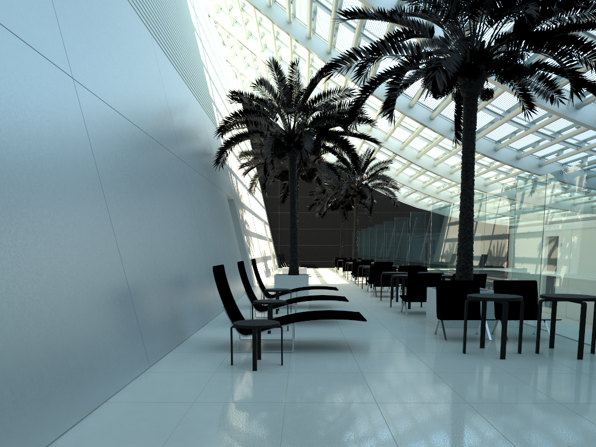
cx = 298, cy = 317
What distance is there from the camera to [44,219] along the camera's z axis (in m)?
4.20

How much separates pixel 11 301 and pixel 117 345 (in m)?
1.70

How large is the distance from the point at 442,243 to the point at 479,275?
13.4 feet

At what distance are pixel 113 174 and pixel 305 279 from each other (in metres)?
8.82

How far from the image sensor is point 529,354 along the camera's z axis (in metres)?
6.71

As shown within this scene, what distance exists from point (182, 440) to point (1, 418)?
1.16m

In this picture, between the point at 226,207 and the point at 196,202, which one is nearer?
the point at 196,202

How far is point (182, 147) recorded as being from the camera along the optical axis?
1088 centimetres

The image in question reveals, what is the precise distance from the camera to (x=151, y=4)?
1095cm

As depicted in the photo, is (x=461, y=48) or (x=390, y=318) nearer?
(x=461, y=48)

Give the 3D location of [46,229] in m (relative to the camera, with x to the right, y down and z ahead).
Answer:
(-2.08, -0.74, 4.20)

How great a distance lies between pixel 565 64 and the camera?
761 centimetres

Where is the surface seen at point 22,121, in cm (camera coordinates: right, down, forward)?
(-228, -163, 420)

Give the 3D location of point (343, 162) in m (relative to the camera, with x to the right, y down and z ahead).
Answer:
(1.42, -4.84, 15.76)

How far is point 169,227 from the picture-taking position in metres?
8.23

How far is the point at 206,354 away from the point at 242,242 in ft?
41.3

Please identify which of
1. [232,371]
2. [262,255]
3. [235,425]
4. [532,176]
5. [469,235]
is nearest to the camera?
[235,425]

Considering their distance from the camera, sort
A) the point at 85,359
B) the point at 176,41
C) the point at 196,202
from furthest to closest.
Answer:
1. the point at 176,41
2. the point at 196,202
3. the point at 85,359

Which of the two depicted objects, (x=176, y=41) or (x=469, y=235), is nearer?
(x=469, y=235)

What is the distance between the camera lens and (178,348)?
23.3 feet

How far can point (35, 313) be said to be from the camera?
376 centimetres

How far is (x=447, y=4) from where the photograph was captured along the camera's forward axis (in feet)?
28.3

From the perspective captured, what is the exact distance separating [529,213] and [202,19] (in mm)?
18698
